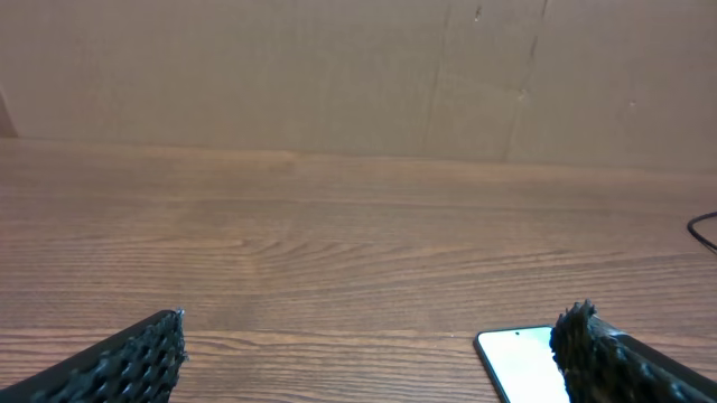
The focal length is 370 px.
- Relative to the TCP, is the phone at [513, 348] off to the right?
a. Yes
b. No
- a. Yes
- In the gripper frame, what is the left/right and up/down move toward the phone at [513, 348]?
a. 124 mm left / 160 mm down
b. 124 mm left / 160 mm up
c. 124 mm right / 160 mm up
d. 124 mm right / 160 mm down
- d. 124 mm right / 160 mm down
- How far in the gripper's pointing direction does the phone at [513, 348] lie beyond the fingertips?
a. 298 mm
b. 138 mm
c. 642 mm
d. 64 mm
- b. 138 mm
